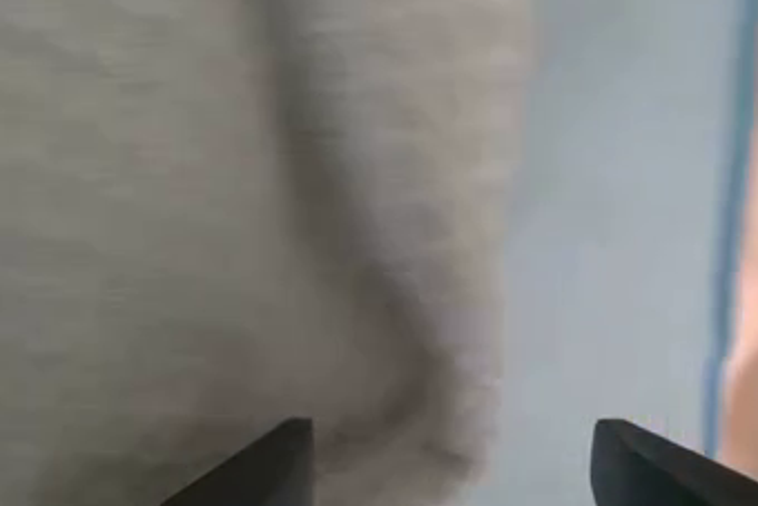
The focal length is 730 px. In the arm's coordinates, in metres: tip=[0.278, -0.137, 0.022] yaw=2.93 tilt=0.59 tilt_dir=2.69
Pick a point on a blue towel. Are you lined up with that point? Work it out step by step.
Blue towel: pixel (362, 206)
Spot straight below the gripper: (353, 354)
Error right in the picture ~ 0.002 m
Error up in the picture ~ 0.028 m
Picture right, in the arm's axes = (cos(yaw), sin(yaw)) = (cos(2.93), sin(2.93)) = (-0.978, 0.210)
Picture up, in the arm's axes = (-sin(yaw), cos(yaw)) = (-0.210, -0.978)
Move = error right * picture right + error up * picture up = 0.002 * (-0.978, 0.210) + 0.028 * (-0.210, -0.978) = (-0.008, -0.027) m
New position = tip + move = (0.278, -0.137) + (-0.008, -0.027) = (0.270, -0.164) m
Length of the move = sqrt((-0.008)**2 + (-0.027)**2) = 0.028 m
Lined up (within 0.02 m)? 0.028 >= 0.02, so no
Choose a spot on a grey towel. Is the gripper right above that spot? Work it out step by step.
Grey towel: pixel (117, 206)
Spot straight below the gripper: (353, 354)
Error right in the picture ~ -0.036 m
Error up in the picture ~ 0.033 m
Picture right, in the arm's axes = (cos(yaw), sin(yaw)) = (cos(2.93), sin(2.93)) = (-0.978, 0.210)
Picture up, in the arm's axes = (-sin(yaw), cos(yaw)) = (-0.210, -0.978)
Move = error right * picture right + error up * picture up = -0.036 * (-0.978, 0.210) + 0.033 * (-0.210, -0.978) = (0.028, -0.040) m
New position = tip + move = (0.278, -0.137) + (0.028, -0.040) = (0.306, -0.177) m
Length of the move = sqrt(0.028**2 + (-0.040)**2) = 0.049 m
Lined up (within 0.02 m)? 0.049 >= 0.02, so no
